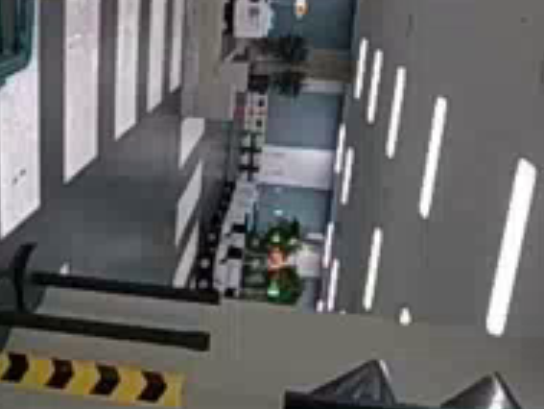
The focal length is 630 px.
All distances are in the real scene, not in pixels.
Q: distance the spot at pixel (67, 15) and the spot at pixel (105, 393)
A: about 174cm
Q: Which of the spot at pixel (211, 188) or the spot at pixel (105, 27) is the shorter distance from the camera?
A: the spot at pixel (105, 27)
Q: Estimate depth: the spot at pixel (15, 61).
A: about 39cm
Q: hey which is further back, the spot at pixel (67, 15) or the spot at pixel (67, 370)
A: the spot at pixel (67, 15)
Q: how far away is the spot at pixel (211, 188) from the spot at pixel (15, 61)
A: about 1037cm
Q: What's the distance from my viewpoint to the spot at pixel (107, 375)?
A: about 250cm
